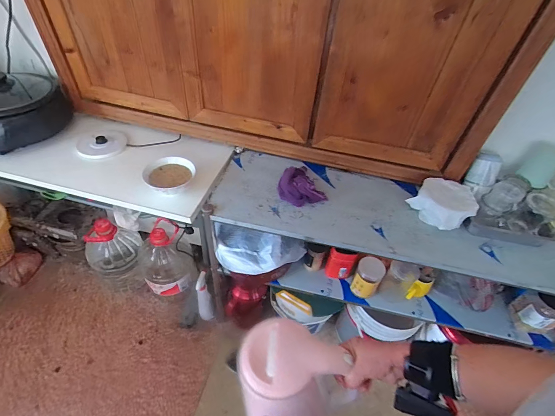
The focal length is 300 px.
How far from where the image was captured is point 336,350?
0.45m

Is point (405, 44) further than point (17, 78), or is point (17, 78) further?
point (17, 78)

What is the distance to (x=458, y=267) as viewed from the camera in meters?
0.85

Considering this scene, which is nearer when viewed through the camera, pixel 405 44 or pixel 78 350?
pixel 405 44

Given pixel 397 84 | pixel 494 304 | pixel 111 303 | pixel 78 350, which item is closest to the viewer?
pixel 397 84

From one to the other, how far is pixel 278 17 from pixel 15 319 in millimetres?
1636

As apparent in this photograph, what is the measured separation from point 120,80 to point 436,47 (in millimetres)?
948

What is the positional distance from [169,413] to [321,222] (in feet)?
3.15

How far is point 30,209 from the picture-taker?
55.66 inches

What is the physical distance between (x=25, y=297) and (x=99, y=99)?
1023 millimetres

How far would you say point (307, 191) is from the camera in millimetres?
871

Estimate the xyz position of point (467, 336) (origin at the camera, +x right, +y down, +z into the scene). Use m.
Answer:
(0.666, 0.451, 1.049)

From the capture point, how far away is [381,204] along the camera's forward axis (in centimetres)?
92.6

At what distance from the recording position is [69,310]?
4.543ft

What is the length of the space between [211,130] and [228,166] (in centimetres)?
15.7

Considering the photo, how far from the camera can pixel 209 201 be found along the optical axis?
88.2 cm

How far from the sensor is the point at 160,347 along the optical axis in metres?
1.31

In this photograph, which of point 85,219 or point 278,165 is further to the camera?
point 85,219

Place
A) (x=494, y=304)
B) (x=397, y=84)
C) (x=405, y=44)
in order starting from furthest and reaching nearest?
(x=494, y=304)
(x=397, y=84)
(x=405, y=44)

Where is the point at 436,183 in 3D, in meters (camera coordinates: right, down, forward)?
(0.480, -0.074, 0.905)

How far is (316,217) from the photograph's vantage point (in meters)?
0.87

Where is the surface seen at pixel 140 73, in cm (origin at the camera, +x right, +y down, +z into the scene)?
(-43.8, -43.1, 96.0)

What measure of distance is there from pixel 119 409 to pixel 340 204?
1.14m
